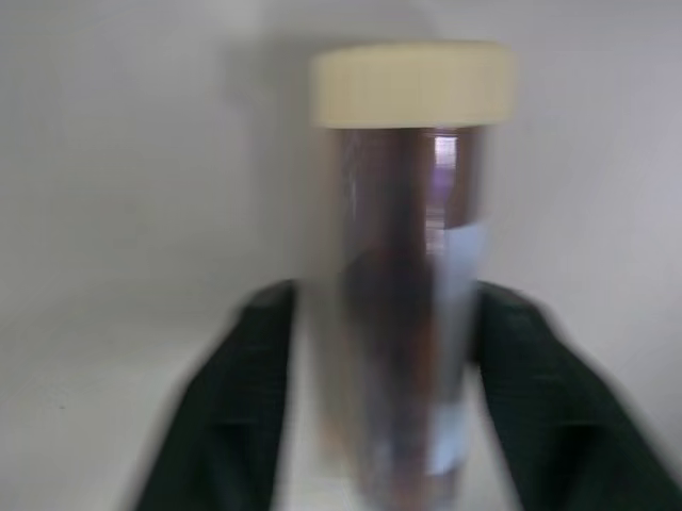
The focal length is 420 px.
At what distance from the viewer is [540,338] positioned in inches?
2.82

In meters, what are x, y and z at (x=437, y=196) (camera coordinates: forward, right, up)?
(0.072, 0.017, 0.010)

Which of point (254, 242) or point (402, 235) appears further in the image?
point (254, 242)

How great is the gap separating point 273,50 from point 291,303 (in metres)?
0.057

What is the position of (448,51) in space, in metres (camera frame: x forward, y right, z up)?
(0.067, 0.017, 0.033)

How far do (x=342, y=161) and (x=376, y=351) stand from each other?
1.46 inches

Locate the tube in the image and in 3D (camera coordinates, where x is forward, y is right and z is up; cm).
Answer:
(402, 320), at (7.8, 1.1, -1.2)

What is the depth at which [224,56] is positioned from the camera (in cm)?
9.5

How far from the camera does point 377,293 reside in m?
0.078

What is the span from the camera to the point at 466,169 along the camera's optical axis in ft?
0.254

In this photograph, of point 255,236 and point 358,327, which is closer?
point 358,327

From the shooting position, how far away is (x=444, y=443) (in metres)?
0.090

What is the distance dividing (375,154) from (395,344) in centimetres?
3.6

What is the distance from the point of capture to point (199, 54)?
96mm

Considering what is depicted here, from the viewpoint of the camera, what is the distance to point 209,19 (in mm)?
93

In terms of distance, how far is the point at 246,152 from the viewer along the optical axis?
0.334 feet

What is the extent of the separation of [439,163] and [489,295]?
30 mm
